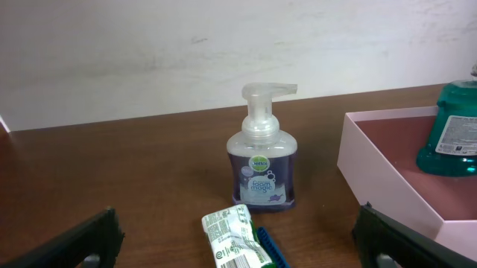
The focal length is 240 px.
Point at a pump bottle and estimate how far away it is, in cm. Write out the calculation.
Pixel: (262, 145)
Endpoints: (226, 147), (297, 147)
Size in the image = 297 - 226 = 71 px
Actual size ≈ 8.0 cm
Depth = focal length * actual size / size in the image = 240 * 8.0 / 71 = 27.0 cm
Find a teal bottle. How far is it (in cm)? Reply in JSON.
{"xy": [448, 155], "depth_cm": 32.1}
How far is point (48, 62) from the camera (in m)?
0.546
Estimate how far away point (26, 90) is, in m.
0.572
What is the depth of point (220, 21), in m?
0.533
